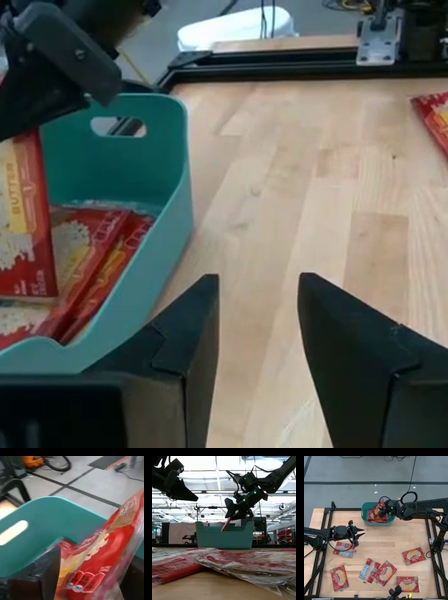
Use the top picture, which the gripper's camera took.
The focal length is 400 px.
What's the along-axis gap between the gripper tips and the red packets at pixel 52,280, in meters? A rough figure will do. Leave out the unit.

0.18

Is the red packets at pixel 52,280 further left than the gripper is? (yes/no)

yes

